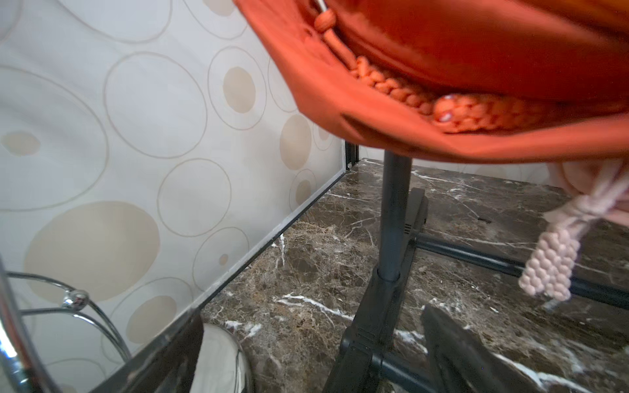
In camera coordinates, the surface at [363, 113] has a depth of 8.3 cm.
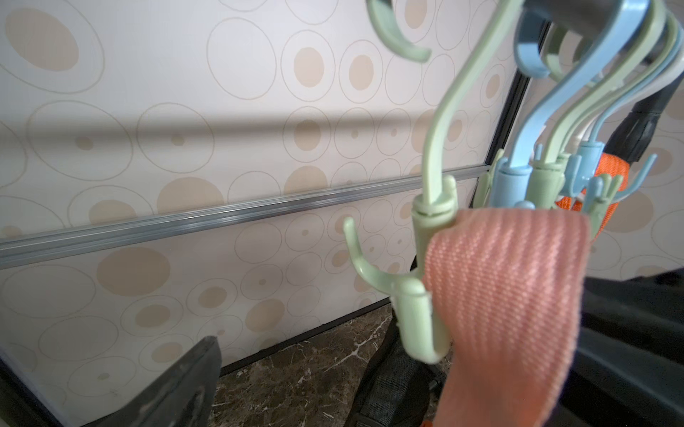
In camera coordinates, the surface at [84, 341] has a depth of 45.0 cm.
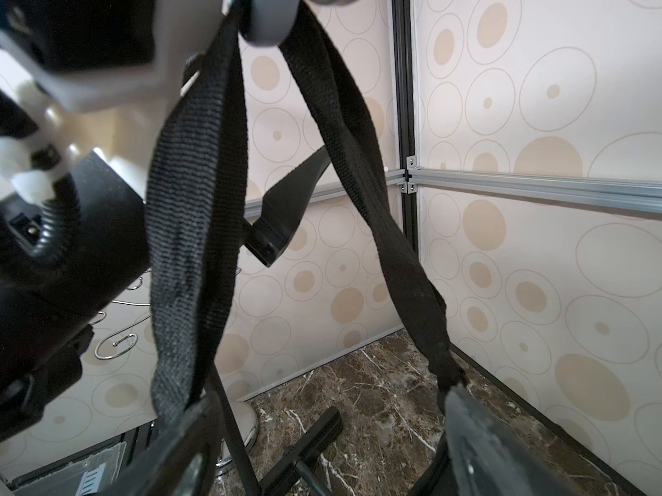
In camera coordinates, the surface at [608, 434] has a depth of 46.3 cm.
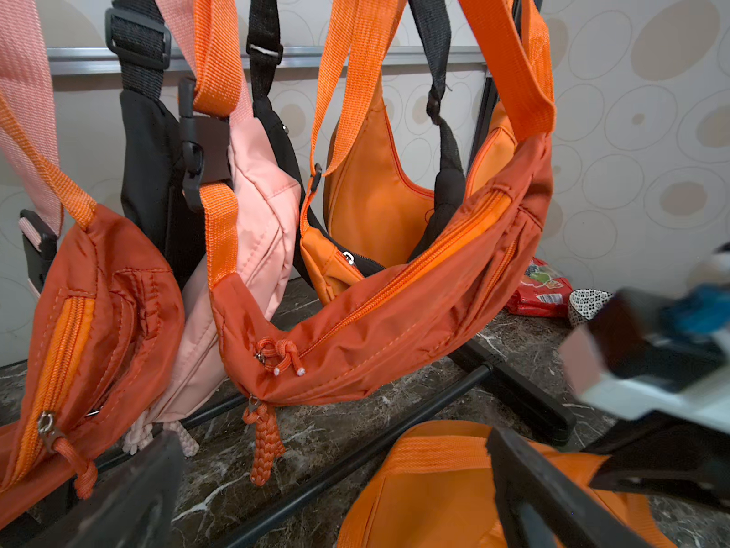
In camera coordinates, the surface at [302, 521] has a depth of 33.5 cm.
